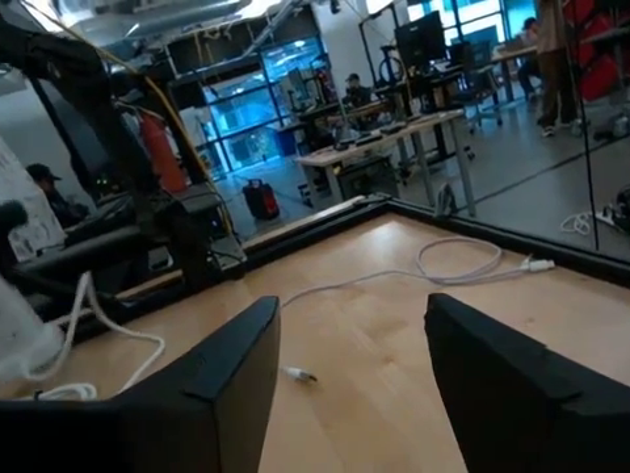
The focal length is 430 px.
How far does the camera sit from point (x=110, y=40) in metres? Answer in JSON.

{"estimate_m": 4.64}

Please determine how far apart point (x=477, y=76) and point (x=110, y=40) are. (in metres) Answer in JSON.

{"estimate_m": 4.19}

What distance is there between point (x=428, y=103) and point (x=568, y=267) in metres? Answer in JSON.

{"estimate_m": 3.52}

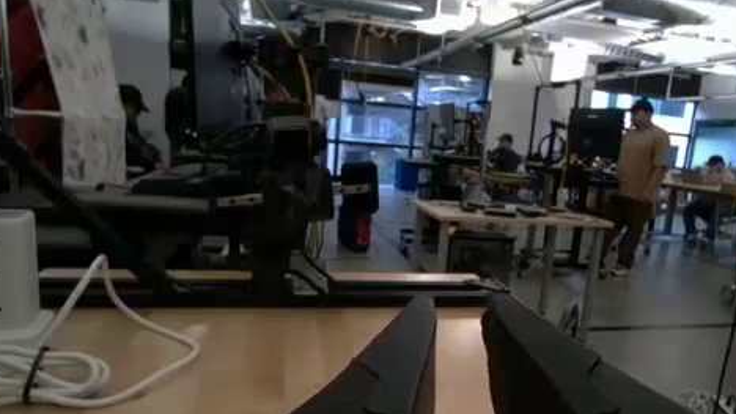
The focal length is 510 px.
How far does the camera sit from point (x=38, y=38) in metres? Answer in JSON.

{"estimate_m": 2.14}

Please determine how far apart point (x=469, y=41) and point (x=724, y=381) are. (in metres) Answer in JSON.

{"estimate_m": 4.05}

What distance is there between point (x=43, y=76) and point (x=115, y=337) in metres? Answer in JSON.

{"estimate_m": 2.00}

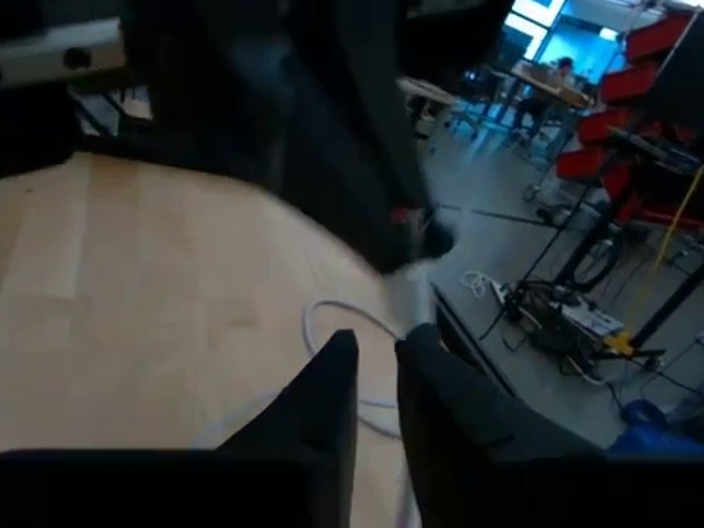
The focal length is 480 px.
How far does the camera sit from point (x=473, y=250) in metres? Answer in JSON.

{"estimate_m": 2.94}

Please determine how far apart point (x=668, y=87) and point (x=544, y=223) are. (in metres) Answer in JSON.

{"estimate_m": 1.77}

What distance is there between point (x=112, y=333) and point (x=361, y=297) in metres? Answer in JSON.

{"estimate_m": 0.22}

